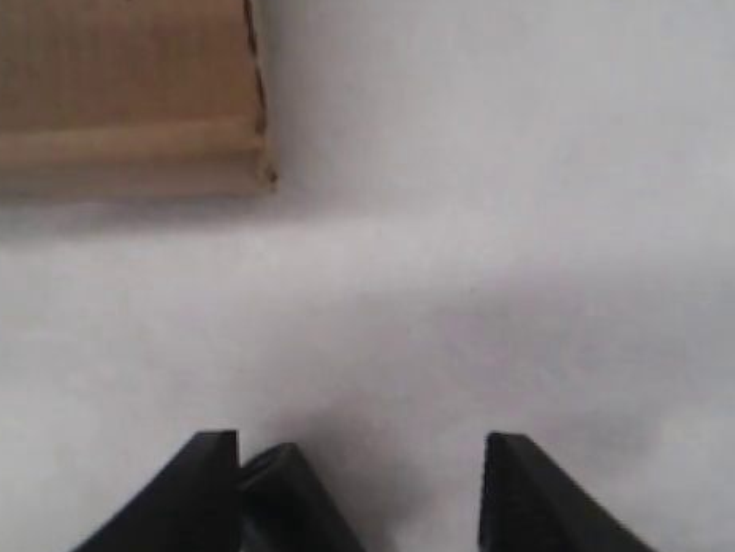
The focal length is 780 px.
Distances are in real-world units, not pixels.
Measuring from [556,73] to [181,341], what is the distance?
9.0 centimetres

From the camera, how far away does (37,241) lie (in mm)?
144

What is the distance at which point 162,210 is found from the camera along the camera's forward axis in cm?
14.7

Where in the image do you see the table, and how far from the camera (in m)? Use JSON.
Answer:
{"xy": [610, 253], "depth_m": 0.156}

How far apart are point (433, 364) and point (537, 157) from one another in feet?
0.150

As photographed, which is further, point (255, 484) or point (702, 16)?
point (702, 16)

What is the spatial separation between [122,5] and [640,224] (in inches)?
4.24

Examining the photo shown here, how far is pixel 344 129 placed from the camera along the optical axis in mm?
151

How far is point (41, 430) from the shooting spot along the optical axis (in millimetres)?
143

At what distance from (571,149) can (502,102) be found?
0.054 ft

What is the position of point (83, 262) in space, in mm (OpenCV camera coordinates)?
(-53, -2, 145)

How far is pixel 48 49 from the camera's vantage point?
143 mm

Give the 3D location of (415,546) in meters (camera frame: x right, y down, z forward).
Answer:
(0.009, 0.052, 0.150)

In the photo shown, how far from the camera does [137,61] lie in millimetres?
144

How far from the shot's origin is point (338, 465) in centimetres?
14.9

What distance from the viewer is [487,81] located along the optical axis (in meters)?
0.155

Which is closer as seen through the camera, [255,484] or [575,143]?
[255,484]

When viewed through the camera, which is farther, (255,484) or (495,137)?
(495,137)
